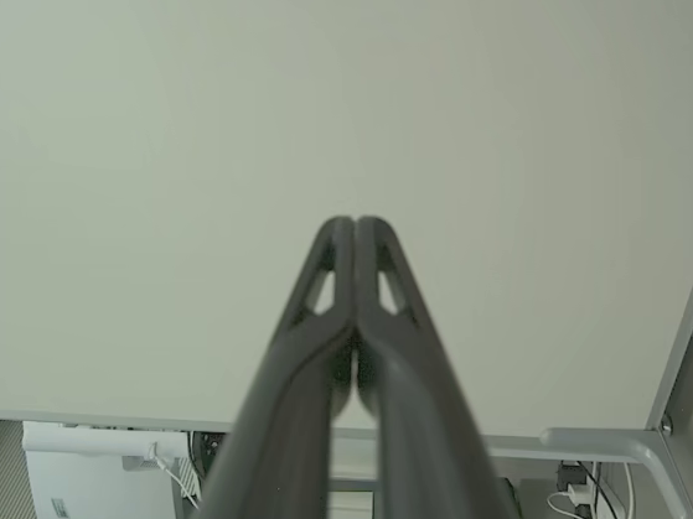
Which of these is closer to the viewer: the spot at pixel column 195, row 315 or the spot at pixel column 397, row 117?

Of the spot at pixel column 195, row 315 and the spot at pixel column 397, row 117, the shallower in depth is the spot at pixel column 397, row 117.

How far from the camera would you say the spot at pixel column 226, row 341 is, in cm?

Looking through the camera, the spot at pixel column 226, row 341 is about 95.4 cm away.

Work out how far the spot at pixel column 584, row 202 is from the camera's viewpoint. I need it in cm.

As far as I can tell, the spot at pixel column 584, row 202 is 78.1 cm from the camera.

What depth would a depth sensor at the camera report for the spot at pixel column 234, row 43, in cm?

The range from the camera to the spot at pixel column 234, row 43 is 69.2 cm.

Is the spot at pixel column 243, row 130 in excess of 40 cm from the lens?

yes

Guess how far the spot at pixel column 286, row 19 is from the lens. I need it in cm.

In camera coordinates, the spot at pixel column 286, row 19 has a depth of 67.3 cm.

